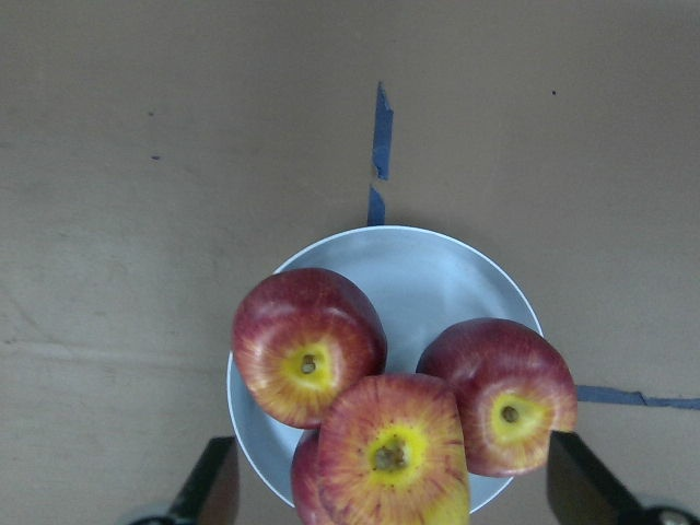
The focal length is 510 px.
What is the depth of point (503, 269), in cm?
29.9
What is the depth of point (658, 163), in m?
0.291
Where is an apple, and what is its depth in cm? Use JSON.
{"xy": [511, 382], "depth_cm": 23.4}
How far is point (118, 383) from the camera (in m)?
0.306
